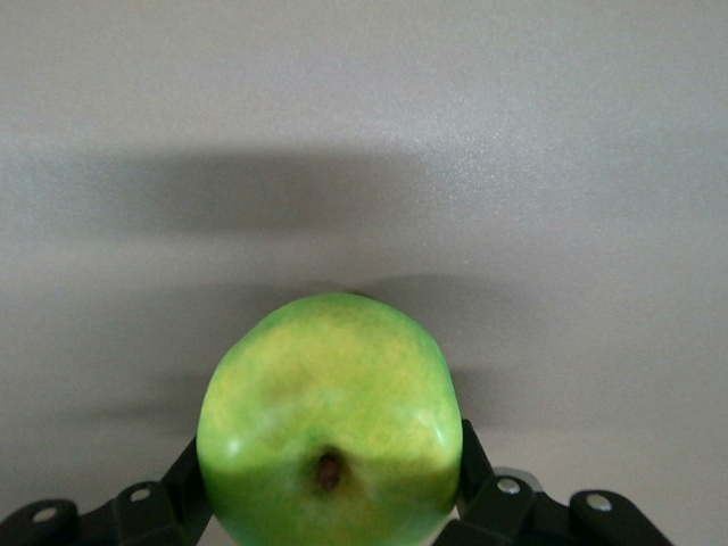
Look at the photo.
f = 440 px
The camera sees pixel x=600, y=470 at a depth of 7.4 inches.
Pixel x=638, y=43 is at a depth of 6.0 inches.
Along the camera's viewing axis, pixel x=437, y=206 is 6.5 inches out.
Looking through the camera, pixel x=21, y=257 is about 6.6 inches away.
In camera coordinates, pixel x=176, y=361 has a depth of 6.9 inches.
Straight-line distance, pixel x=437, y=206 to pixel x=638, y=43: 3.5 inches.
